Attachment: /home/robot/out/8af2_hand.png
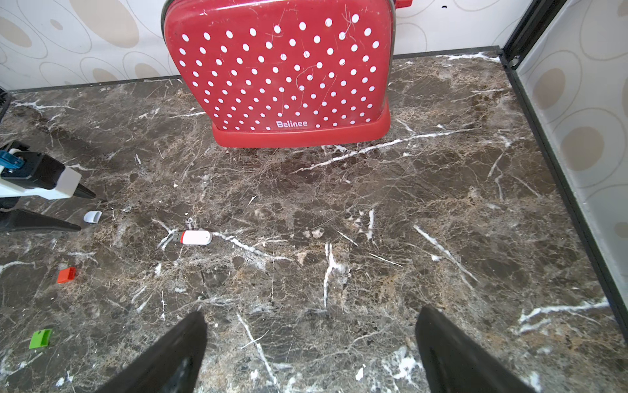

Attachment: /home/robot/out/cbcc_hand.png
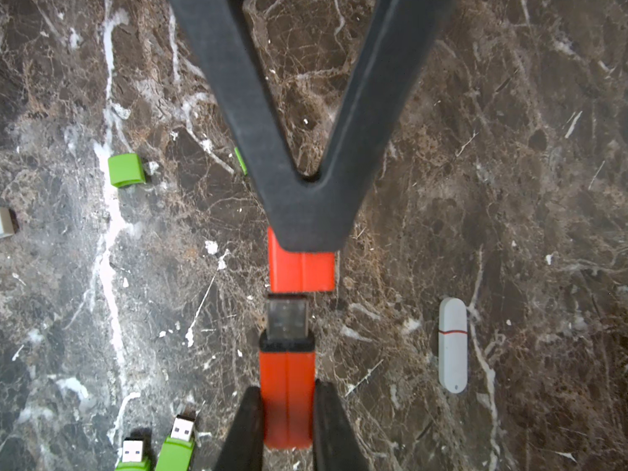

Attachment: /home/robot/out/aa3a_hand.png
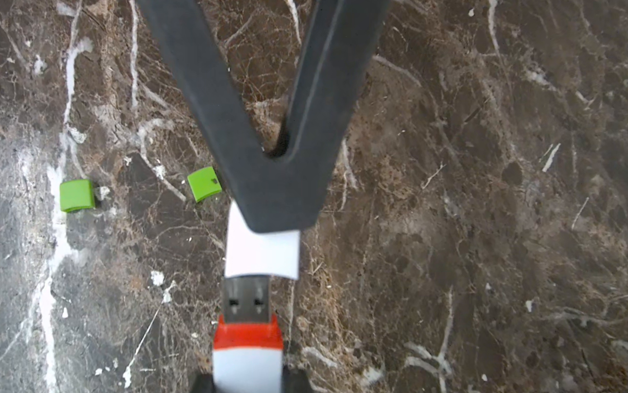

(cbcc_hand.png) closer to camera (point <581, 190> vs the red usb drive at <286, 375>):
red usb drive at <286, 375>
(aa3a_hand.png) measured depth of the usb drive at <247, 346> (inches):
3
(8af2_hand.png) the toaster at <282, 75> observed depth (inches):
10
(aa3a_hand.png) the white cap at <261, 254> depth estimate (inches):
3
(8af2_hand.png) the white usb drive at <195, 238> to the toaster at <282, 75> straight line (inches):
9
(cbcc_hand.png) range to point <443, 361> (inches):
8
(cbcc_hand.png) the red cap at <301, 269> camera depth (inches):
3
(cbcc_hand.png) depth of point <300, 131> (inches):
8
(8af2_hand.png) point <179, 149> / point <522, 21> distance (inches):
25
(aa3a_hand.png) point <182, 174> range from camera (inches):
9
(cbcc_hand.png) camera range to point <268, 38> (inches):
8
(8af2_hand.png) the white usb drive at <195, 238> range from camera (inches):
12
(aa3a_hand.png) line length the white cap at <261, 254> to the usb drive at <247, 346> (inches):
1
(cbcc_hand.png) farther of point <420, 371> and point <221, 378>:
point <420, 371>
